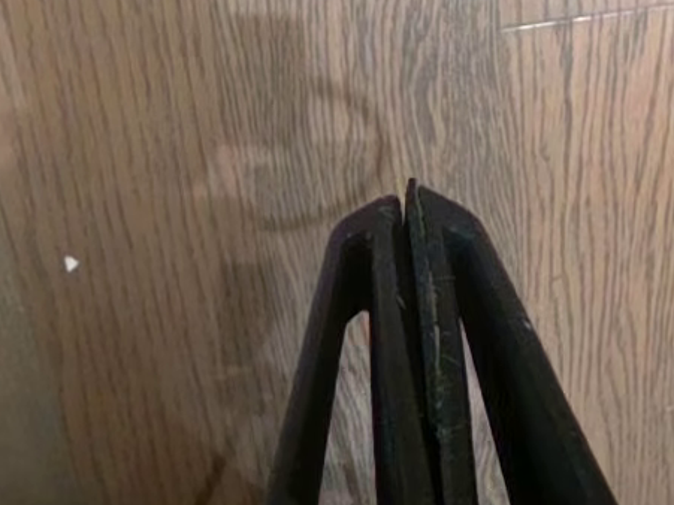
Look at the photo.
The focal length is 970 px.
From the lens, the surface at x=260, y=54 is about 435 millimetres away.
The estimated depth of the surface at x=215, y=112 from the camera is 446 millimetres.
From the viewpoint of this photo, the surface at x=317, y=84 is 441 millimetres away.
